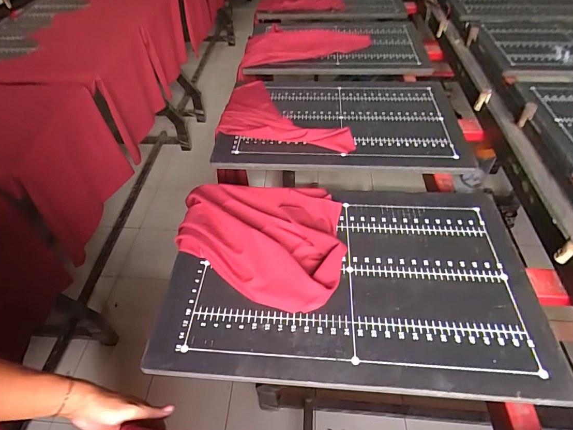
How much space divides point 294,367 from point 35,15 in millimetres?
2307

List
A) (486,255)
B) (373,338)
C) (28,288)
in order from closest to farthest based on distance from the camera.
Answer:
(373,338) → (486,255) → (28,288)

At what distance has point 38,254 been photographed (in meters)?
0.967

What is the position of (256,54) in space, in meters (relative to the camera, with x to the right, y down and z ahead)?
(-0.105, -0.558, 1.277)

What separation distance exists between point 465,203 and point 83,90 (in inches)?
48.26

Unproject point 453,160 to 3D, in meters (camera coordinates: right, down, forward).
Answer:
(0.377, -0.121, 0.829)

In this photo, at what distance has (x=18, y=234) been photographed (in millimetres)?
928

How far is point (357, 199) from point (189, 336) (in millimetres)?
422

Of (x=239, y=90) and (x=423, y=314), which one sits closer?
(x=423, y=314)

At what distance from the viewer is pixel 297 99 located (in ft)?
3.585

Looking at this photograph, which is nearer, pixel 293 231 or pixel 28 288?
pixel 293 231

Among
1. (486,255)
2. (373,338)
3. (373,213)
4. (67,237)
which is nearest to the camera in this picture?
(373,338)

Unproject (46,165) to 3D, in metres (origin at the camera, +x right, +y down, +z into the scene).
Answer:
(-0.842, -0.172, 1.238)

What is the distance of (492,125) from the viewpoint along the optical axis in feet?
3.394

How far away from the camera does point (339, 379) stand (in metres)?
0.485

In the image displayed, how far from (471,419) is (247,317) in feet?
3.574

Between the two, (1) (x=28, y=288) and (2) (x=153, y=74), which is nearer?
(1) (x=28, y=288)

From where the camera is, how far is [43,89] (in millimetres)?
1270

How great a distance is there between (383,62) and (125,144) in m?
1.013

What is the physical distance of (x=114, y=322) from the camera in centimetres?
154.5

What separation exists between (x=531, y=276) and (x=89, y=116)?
1.314 meters

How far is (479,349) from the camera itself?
517 millimetres

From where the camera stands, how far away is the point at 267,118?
3.098 feet
